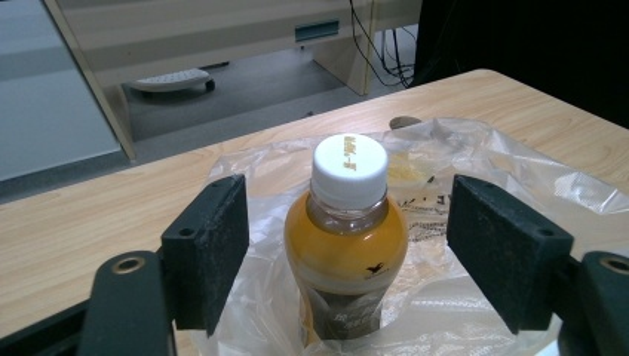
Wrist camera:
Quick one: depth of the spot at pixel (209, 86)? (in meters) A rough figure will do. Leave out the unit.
1.8
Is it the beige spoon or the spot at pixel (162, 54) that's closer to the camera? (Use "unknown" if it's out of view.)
unknown
